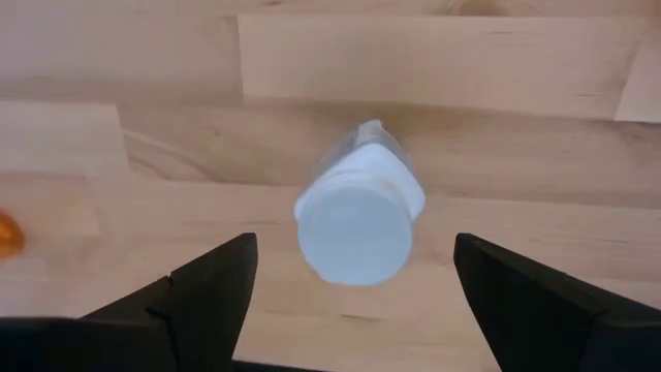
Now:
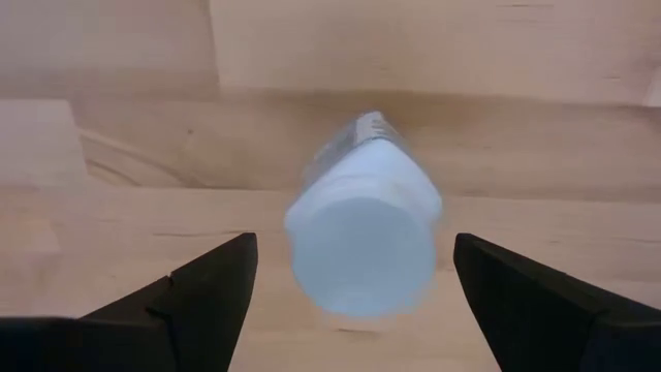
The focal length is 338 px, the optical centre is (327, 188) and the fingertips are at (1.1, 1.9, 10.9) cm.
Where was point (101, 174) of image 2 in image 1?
[140, 168]
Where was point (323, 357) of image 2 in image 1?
[329, 341]
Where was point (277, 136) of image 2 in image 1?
[292, 140]
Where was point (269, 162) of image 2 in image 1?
[284, 162]
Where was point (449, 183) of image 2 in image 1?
[440, 184]
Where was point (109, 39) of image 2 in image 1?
[153, 54]
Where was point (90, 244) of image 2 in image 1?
[127, 229]
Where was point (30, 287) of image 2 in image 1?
[74, 266]
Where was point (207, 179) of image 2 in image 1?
[230, 175]
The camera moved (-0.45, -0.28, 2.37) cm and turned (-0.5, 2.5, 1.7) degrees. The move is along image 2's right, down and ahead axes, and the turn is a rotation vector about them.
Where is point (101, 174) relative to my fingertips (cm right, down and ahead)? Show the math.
Same point in image 1: (140, 168)
Lens distortion: small
Corrected for the turn = (140, 168) rotated by (0.5, -2.5, -1.7) degrees = (120, 170)
Shift in x = 120 - 101 = 19 px
Pixels from centre = 120 - 327 = -207 px
Depth = (focal length * move right - pixels from centre * move ahead) / shift = (338 * (-0.45) - (-207) * 2.37) / 19 = (-152.1 - (-490.59)) / 19 = 338.49 / 19 = 17.8 cm
Right of the camera = (x - centre x) * depth / focal length = (101 - 327) * 17.8 / 338 = -11.9 cm
Down from the camera = (y - centre y) * depth / focal length = (174 - 188) * 17.8 / 338 = -0.7 cm
From the fingertips = (right, down, depth) - fingertips = (-11.9, -0.7, 17.8) - (1.1, 1.9, 10.9) = (-13.0, -2.6, 6.9) cm
Between the fingers? no
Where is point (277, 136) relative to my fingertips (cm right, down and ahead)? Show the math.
Same point in image 1: (292, 140)
Lens distortion: small
Corrected for the turn = (292, 140) rotated by (0.5, -2.5, -1.7) degrees = (275, 138)
Shift in x = 275 - 277 = -2 px, too small to triangulate
Estimated depth ≈ 16.4 cm
Right of the camera = (x - centre x) * depth / focal length = (277 - 327) * 16.4 / 338 = -2.4 cm
Down from the camera = (y - centre y) * depth / focal length = (136 - 188) * 16.4 / 338 = -2.5 cm
From the fingertips = (right, down, depth) - fingertips = (-2.4, -2.5, 16.4) - (1.1, 1.9, 10.9) = (-3.5, -4.4, 5.5) cm
Between the fingers? no
